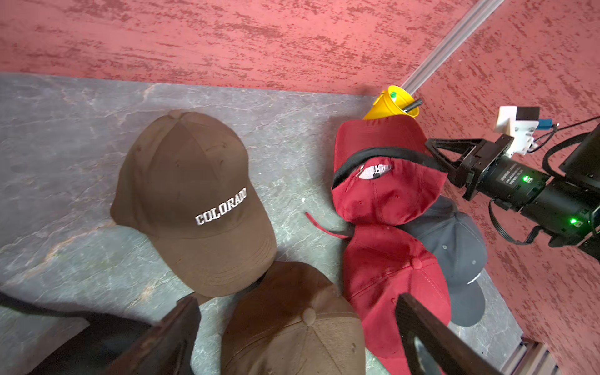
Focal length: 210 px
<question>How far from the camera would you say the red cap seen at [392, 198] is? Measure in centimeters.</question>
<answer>42.6 centimetres</answer>
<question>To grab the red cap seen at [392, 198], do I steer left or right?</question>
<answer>right</answer>
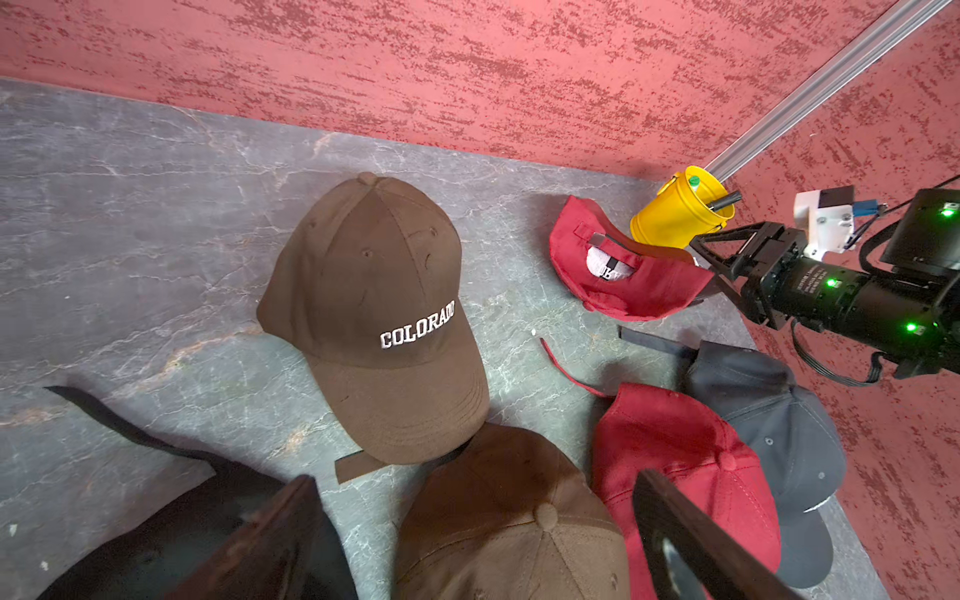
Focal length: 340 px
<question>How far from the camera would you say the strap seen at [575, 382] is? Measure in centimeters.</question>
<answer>40.3 centimetres</answer>
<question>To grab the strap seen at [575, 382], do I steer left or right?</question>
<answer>right</answer>
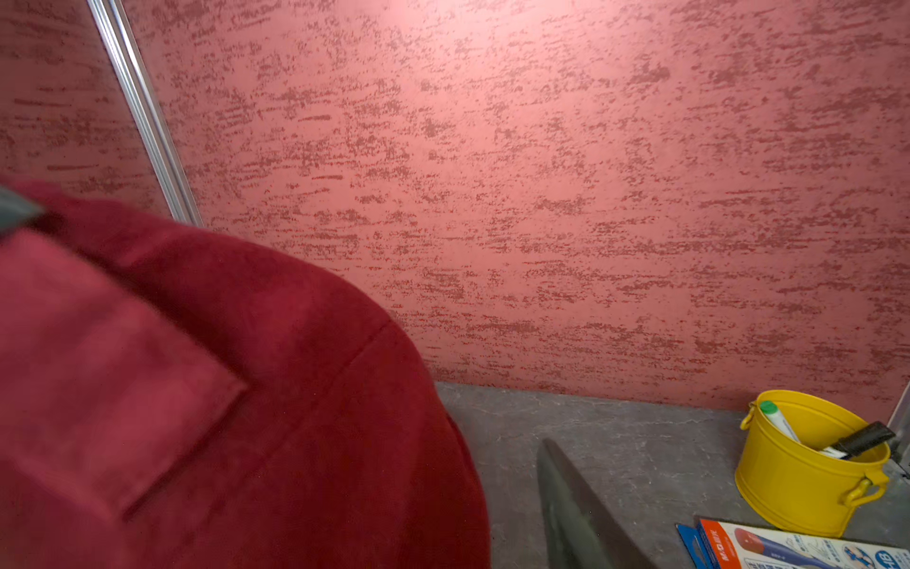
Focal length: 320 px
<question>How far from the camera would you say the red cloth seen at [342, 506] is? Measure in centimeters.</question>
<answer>5.7 centimetres</answer>
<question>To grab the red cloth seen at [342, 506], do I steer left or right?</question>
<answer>left</answer>
